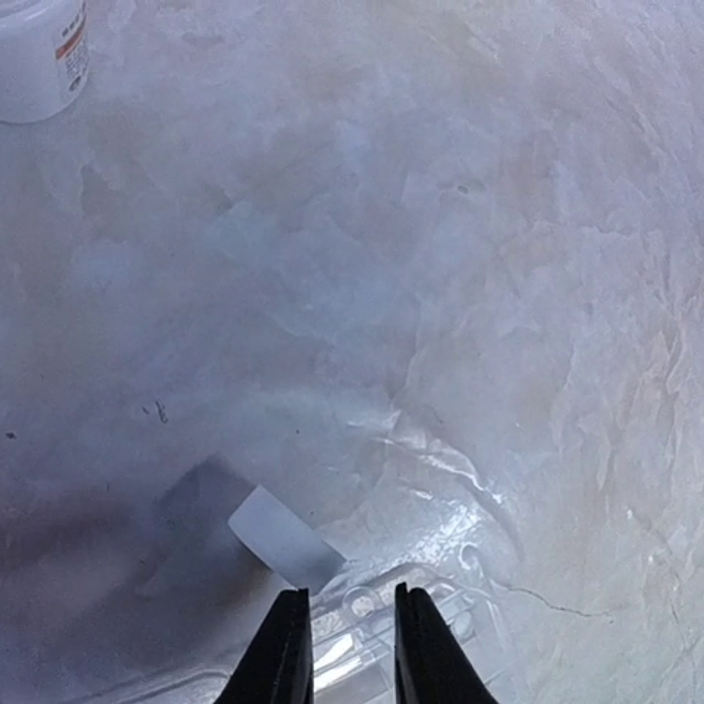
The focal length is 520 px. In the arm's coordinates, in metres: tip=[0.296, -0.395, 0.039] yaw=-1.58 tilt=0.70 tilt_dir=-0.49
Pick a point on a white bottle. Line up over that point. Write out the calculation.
White bottle: pixel (19, 50)
Going straight down, the gripper lands at: (334, 594)
Gap right in the image ≈ -0.074 m
Gap up in the image ≈ 0.113 m
Image right, in the arm's axes = (cos(yaw), sin(yaw)) = (cos(-1.58), sin(-1.58)) = (-0.009, -1.000)
Image up, in the arm's axes = (-sin(yaw), cos(yaw)) = (1.000, -0.009)
Move = gap right × image right + gap up × image up = -0.074 × (-0.009, -1.000) + 0.113 × (1.000, -0.009) = (0.114, 0.073) m
New position = tip + move = (0.296, -0.395) + (0.114, 0.073) = (0.410, -0.322) m
Length of the move = √(0.114² + 0.073²) = 0.135 m
Lined up to begin with (within 0.02 m)? 0.135 ≥ 0.02, so no
